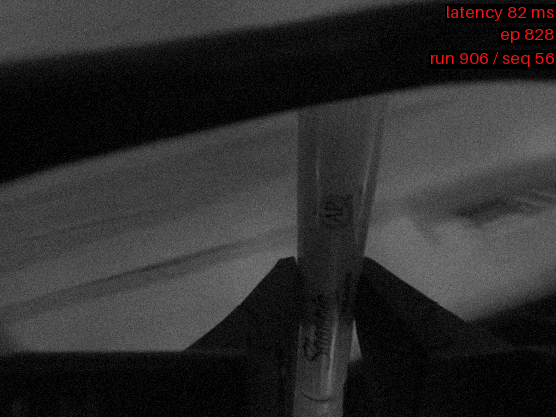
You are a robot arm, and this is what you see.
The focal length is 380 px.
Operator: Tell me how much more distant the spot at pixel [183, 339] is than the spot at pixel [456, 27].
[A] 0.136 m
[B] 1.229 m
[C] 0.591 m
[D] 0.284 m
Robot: A
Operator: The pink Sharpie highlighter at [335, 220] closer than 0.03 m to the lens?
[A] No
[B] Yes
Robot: A
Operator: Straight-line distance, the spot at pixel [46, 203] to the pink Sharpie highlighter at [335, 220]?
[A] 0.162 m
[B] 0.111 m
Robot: B
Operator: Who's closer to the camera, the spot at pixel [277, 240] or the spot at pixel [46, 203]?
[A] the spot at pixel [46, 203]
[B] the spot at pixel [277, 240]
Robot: A
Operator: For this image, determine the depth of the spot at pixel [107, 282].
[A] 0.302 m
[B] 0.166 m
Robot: B
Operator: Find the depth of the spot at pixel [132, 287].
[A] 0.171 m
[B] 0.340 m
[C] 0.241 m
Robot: A
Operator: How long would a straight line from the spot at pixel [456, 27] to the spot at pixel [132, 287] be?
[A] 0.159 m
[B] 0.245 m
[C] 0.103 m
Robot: A
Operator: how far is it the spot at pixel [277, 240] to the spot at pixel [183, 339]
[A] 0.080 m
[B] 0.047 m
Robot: A
